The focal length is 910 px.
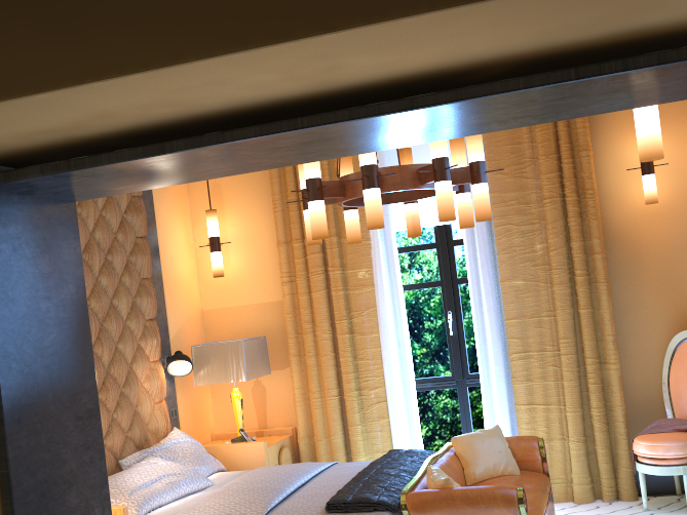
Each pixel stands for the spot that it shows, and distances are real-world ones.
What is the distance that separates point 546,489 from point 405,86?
3.50 m

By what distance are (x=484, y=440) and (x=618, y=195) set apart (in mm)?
2090

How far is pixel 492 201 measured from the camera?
6612 mm

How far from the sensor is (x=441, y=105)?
258 centimetres

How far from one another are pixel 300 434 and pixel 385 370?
832 mm

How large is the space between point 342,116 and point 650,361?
4509 millimetres

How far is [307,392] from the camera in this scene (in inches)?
275

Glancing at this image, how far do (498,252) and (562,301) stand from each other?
58 centimetres

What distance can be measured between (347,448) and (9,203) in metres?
4.26

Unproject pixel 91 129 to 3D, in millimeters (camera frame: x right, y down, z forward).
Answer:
(-757, -384, 2759)

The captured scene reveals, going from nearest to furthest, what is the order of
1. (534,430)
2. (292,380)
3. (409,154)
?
1. (409,154)
2. (534,430)
3. (292,380)

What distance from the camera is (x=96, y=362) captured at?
5.63 metres

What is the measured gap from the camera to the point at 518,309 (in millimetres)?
6546

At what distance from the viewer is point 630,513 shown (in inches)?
233

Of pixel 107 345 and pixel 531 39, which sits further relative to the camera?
pixel 107 345

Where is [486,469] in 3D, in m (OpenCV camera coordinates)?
(0.88, 1.31, 5.59)

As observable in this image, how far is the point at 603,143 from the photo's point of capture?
6.55m

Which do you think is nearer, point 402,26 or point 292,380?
point 402,26

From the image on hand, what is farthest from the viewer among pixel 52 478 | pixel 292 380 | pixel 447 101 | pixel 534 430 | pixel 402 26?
pixel 292 380

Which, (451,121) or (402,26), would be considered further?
(451,121)

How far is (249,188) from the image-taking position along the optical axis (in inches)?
287

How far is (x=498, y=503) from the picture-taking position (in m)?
4.38

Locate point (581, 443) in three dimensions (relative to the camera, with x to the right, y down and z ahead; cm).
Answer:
(167, 131, 632)
